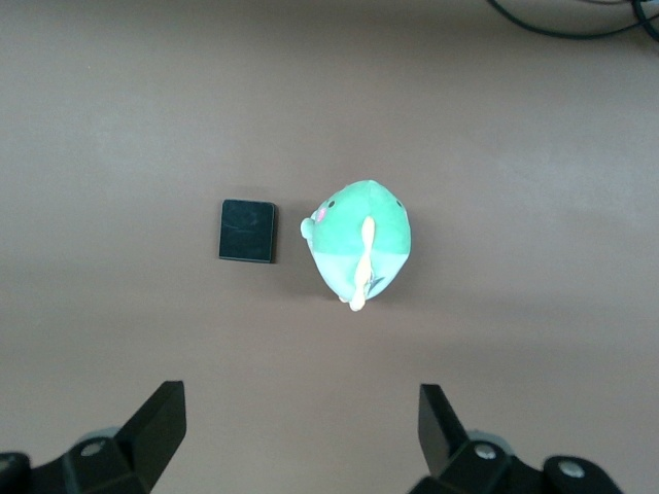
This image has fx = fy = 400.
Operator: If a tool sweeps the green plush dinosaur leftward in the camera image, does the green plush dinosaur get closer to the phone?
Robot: yes
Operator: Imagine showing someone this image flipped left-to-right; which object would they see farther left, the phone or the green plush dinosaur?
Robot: the green plush dinosaur
